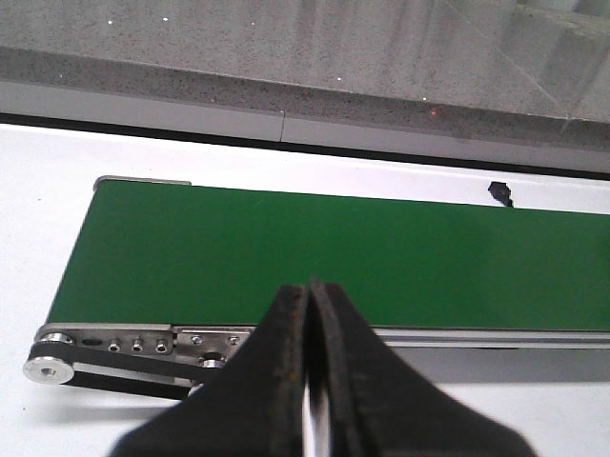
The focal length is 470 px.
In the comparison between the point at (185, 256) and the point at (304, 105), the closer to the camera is the point at (185, 256).
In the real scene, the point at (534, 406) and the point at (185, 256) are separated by 30.4cm, point to point.
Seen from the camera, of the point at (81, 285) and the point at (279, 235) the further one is the point at (279, 235).
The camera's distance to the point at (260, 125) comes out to 59.6cm.
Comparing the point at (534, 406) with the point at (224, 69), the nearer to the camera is the point at (534, 406).
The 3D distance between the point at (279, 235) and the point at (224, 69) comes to 26.3cm.
